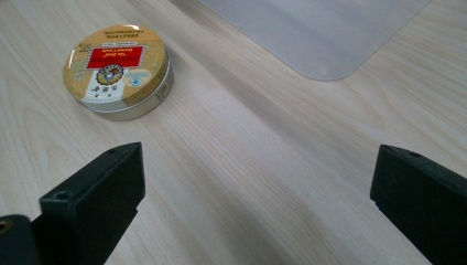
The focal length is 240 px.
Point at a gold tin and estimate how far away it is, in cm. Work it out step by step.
Location: (117, 69)
Edges: (73, 96), (166, 50)
Span in pixels = sqrt((166 - 73)^2 + (96 - 50)^2) = 104 px
Actual span: about 6.5 cm
Depth = focal length * actual span / span in pixels = 240 * 6.5 / 104 = 15.0 cm
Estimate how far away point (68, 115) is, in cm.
17.2
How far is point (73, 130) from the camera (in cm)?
16.6
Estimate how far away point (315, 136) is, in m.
0.154
